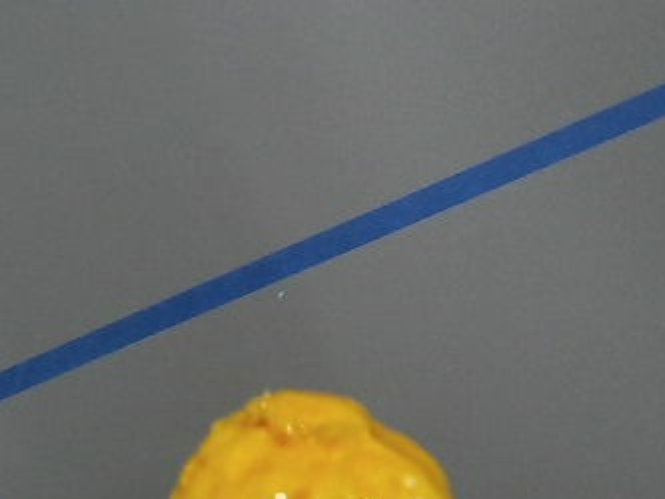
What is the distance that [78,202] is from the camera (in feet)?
1.081

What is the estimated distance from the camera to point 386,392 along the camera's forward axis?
1.075 ft

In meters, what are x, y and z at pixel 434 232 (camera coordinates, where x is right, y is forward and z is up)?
(0.035, 0.325, 0.006)

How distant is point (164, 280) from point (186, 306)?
0.48 inches

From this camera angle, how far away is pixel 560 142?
0.323 meters

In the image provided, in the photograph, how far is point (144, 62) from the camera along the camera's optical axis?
326mm

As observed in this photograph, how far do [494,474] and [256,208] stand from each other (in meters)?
0.123

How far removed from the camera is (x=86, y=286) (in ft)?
1.085

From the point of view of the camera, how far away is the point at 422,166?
32.4 centimetres

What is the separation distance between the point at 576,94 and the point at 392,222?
0.075 m

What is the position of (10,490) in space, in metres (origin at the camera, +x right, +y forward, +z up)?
(-0.119, 0.335, -0.090)

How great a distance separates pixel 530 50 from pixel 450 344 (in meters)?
0.104

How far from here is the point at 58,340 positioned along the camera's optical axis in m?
0.332

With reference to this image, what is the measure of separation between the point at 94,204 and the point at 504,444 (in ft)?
0.547

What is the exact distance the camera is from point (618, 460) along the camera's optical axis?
1.068 ft

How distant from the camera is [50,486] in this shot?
13.15 inches

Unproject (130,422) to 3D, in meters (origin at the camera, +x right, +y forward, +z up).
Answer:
(-0.073, 0.332, -0.063)

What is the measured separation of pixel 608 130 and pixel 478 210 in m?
0.050
